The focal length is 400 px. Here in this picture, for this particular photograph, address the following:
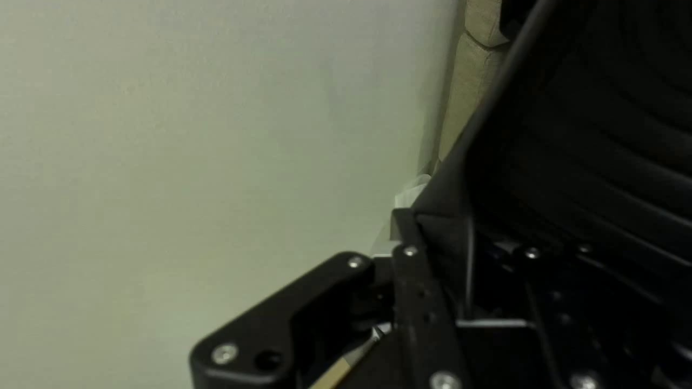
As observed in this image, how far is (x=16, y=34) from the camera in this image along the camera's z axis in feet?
1.67

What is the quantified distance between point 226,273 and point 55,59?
2.540 feet

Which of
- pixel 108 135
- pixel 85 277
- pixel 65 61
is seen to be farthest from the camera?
pixel 85 277

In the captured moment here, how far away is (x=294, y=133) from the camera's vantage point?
1016mm

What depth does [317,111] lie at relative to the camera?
101.7 centimetres

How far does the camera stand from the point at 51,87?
0.57 meters

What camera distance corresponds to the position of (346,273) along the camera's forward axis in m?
0.12

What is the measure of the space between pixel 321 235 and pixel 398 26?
77.1 centimetres

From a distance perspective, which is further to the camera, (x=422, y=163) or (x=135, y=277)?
(x=422, y=163)

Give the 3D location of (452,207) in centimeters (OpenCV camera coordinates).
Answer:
(3.6, 0.4, 13.7)

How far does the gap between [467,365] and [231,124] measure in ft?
2.78

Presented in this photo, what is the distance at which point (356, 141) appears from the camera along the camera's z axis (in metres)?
1.23

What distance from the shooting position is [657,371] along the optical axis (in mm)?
92

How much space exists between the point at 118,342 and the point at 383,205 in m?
1.07

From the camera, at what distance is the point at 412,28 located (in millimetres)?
1040

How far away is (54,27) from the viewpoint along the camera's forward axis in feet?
1.73

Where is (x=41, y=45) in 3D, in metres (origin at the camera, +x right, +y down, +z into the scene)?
(-0.411, -0.201, 0.531)

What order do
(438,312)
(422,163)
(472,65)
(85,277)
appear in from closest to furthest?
(438,312) → (85,277) → (472,65) → (422,163)

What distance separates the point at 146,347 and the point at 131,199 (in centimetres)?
58.9

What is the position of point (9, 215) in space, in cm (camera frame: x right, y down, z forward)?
(-55.5, 3.2, 64.9)

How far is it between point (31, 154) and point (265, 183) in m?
0.53

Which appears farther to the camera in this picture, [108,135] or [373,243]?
[373,243]

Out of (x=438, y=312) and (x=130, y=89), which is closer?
(x=438, y=312)
